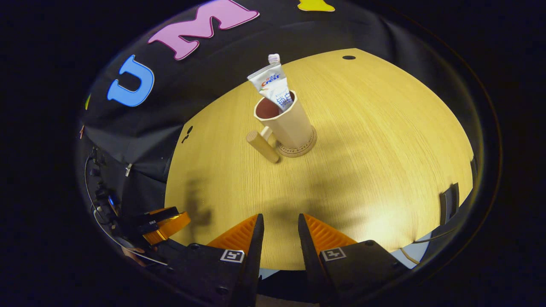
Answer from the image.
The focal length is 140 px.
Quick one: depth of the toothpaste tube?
About 6.9 inches.
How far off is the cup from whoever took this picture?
About 8.5 inches.
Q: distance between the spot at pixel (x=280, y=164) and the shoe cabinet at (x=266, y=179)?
I can't find the shoe cabinet in this picture.
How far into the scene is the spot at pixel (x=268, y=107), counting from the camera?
About 9.7 inches.
